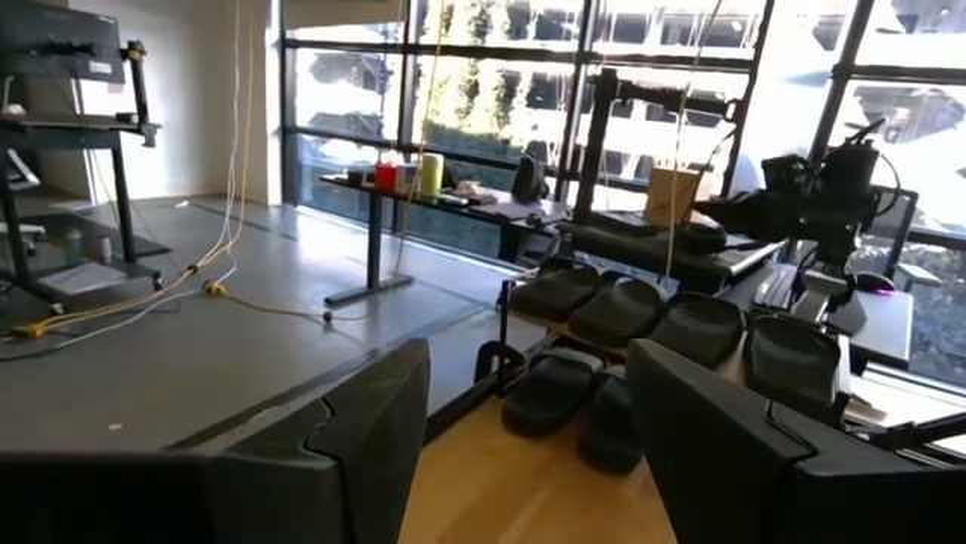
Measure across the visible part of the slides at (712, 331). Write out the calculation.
Real size ≈ 9.3 cm
Opposite edges: (666, 309), (738, 344)
Apparent size = √((738 − 666)² + (344 − 309)²) = 80 px
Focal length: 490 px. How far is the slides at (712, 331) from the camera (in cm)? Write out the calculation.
Distance = focal length × real size ÷ apparent size = 490 × 9.3 ÷ 80 = 57.0 cm
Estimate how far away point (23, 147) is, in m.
2.344
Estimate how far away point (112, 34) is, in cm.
246.3
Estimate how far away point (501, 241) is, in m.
3.453
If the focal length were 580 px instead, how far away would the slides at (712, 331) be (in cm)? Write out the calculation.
Distance = focal length × real size ÷ apparent size = 580 × 9.3 ÷ 80 = 67.4 cm
